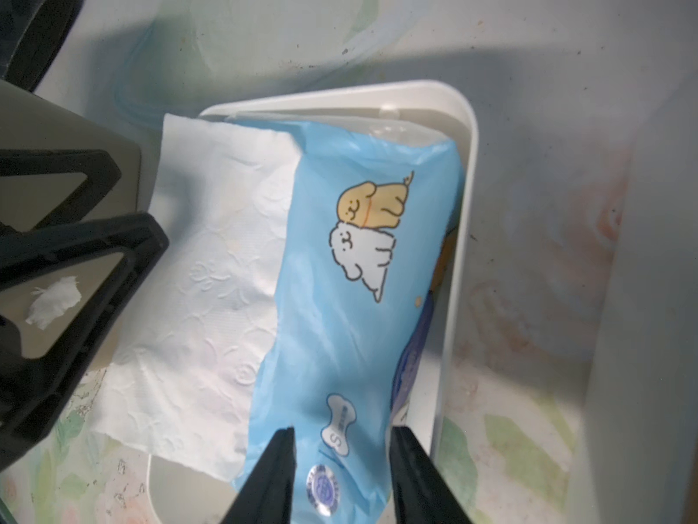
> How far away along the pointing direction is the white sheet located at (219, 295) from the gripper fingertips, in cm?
4.3 cm in the pointing direction.
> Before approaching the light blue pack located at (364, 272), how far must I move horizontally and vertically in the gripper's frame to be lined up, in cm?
Move 1.0 cm right and 4.3 cm up.
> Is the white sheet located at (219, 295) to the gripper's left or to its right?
Looks like left.
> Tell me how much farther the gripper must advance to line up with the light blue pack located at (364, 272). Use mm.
Around 27 mm forward.
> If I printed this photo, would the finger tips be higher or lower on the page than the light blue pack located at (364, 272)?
In the photo, the finger tips appear lower than the light blue pack located at (364, 272).
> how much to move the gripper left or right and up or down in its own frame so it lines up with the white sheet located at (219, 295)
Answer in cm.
It's 4.9 cm left and 2.4 cm up.
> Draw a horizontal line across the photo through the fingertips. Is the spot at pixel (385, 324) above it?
Yes.
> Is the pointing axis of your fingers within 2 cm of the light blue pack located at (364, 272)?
No.
